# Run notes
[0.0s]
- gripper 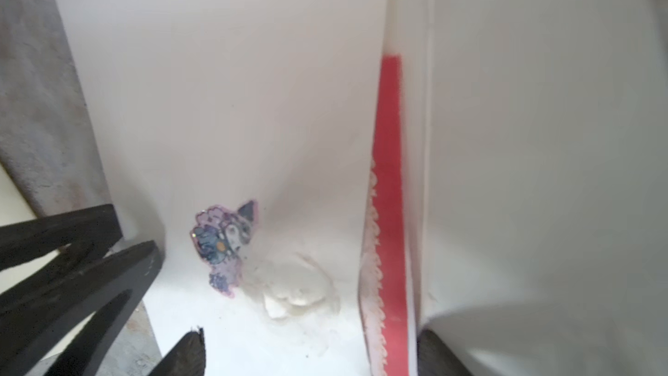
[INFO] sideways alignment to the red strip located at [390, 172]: Right 2.4cm
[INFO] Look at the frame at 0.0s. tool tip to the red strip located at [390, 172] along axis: 1.2cm
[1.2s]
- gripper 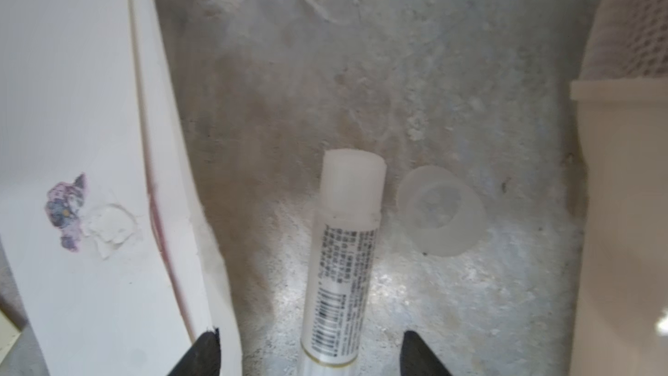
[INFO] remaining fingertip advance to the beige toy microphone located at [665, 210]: 0.7cm
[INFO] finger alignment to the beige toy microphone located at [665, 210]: Right 9.7cm, up 4.3cm
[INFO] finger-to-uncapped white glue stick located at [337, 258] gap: 3.2cm
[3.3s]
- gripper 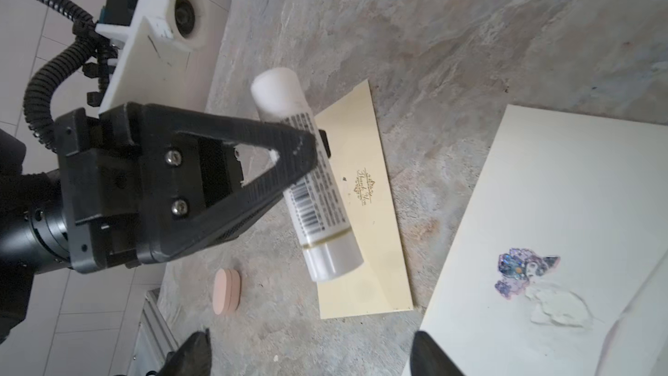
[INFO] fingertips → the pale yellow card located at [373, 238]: 20.9cm
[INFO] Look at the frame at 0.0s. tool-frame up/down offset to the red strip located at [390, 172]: Up 5.1cm
